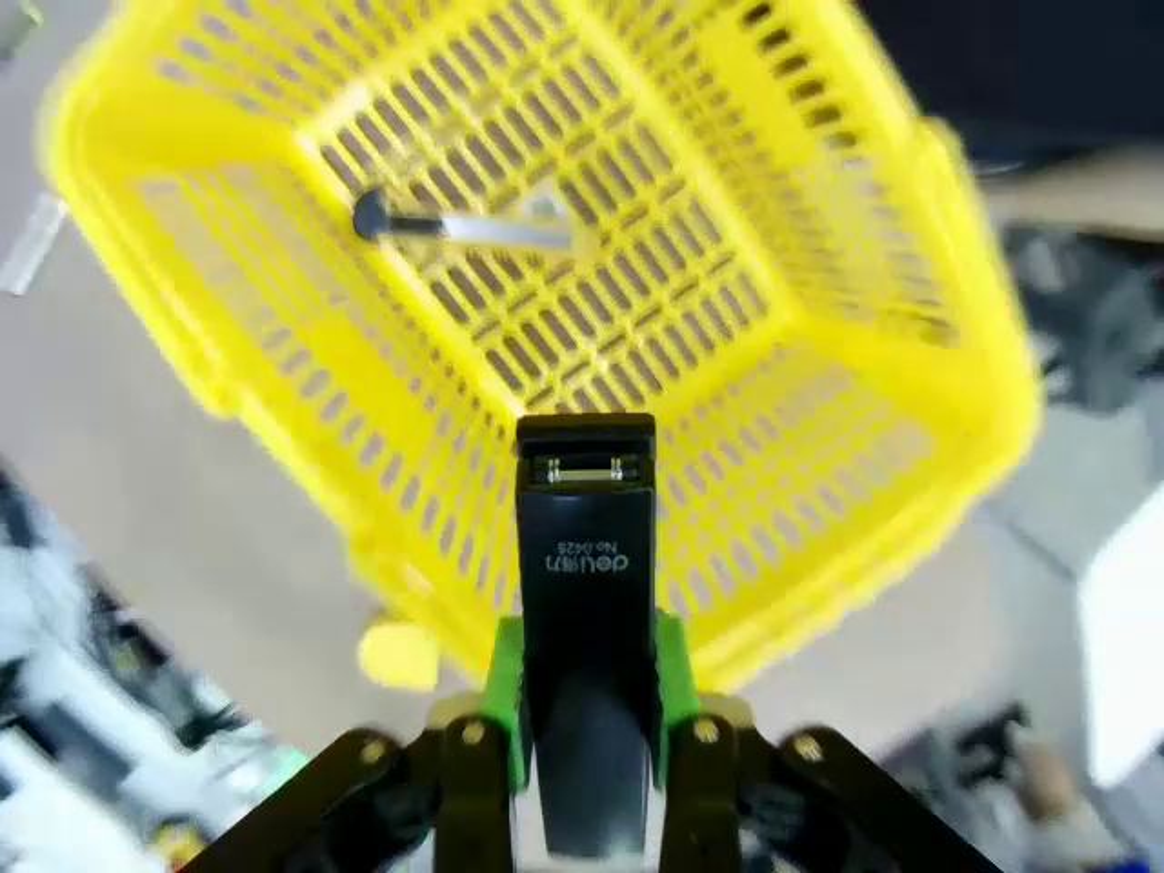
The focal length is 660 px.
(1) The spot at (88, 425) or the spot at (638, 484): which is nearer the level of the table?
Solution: spot at (88, 425)
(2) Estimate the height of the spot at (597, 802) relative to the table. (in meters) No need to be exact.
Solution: 0.30
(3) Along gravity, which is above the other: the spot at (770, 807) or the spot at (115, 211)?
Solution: spot at (770, 807)
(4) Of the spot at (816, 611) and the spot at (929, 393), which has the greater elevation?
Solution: spot at (816, 611)
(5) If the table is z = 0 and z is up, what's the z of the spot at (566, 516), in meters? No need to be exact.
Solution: 0.30
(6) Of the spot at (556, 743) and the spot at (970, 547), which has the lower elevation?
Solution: spot at (970, 547)
